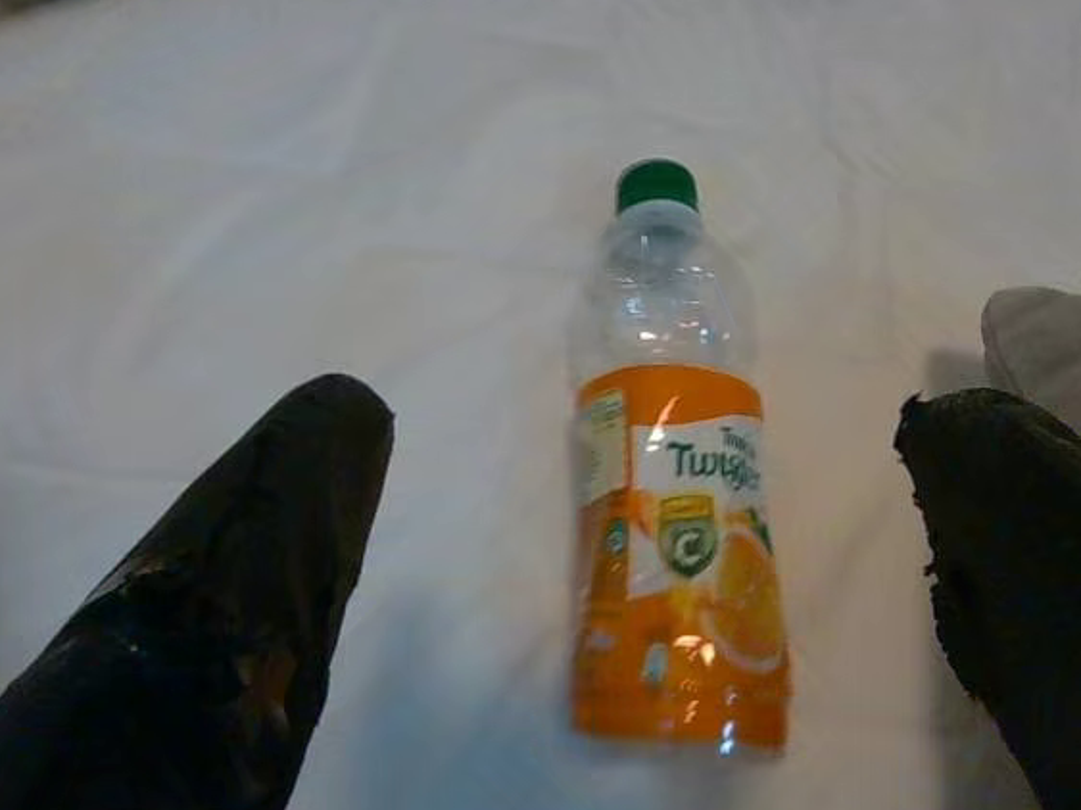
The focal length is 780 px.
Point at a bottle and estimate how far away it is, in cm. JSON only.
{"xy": [678, 642], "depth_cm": 18.7}
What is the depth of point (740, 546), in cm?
20.3
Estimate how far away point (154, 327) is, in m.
0.27
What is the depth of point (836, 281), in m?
0.30
